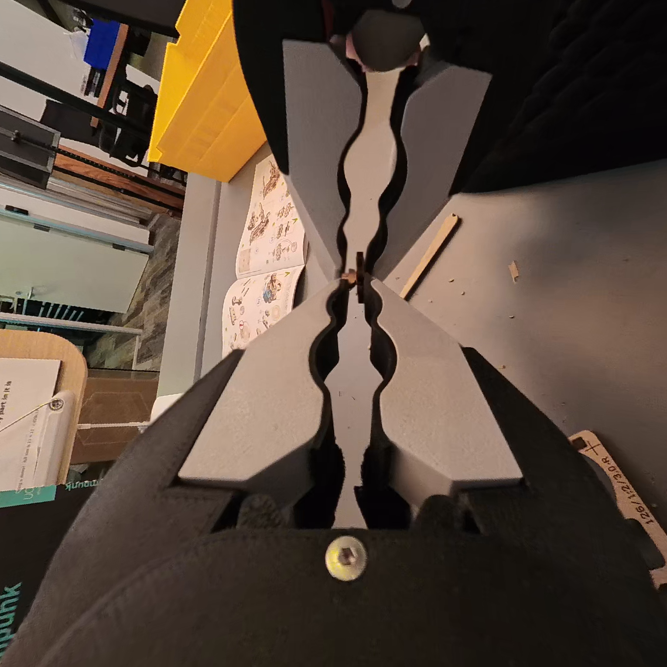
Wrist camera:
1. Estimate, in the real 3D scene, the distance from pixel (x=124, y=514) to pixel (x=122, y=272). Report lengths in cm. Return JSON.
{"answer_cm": 471.2}
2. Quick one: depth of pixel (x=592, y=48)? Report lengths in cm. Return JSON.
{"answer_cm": 14.2}
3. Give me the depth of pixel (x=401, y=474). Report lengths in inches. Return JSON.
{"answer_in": 2.8}
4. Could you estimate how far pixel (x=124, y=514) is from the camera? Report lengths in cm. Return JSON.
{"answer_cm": 6.4}
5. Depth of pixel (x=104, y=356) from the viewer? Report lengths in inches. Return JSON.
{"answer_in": 199.7}
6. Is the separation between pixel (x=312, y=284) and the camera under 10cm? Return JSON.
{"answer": false}
